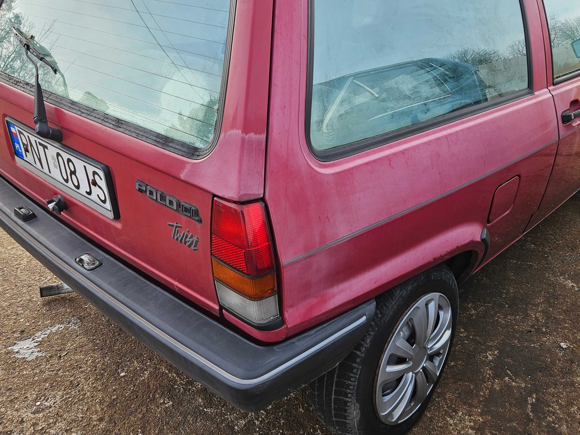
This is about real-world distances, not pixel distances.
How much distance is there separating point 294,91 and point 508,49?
109 cm

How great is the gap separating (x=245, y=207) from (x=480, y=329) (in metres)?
1.65

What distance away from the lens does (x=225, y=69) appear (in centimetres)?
127

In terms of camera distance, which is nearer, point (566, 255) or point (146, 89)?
point (146, 89)

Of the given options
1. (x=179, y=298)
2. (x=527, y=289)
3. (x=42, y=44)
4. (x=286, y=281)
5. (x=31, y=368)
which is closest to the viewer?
(x=286, y=281)

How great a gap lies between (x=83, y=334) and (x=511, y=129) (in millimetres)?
2077

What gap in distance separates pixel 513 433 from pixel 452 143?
114 cm

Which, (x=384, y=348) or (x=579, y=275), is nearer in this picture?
(x=384, y=348)

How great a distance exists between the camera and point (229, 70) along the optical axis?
1253mm

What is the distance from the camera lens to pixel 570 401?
200 cm

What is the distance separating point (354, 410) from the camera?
1.65 meters

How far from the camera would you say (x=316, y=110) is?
4.34 feet

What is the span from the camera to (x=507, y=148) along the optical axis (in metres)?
1.83

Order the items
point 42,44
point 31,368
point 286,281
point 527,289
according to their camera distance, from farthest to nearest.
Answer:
point 527,289, point 31,368, point 42,44, point 286,281

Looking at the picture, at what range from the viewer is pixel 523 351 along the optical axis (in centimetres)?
225

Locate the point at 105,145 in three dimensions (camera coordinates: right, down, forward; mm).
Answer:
(-547, -216, 1548)

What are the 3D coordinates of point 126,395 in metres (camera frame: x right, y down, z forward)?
(-0.65, 0.71, 2.12)

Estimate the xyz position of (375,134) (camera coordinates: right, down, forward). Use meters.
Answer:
(0.25, -0.25, 1.45)

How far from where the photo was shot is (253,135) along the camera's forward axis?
1216 mm

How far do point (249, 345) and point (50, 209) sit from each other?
0.98 metres

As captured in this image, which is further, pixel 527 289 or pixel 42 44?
pixel 527 289

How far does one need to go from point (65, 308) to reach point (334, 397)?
1585 millimetres

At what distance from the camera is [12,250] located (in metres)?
3.08
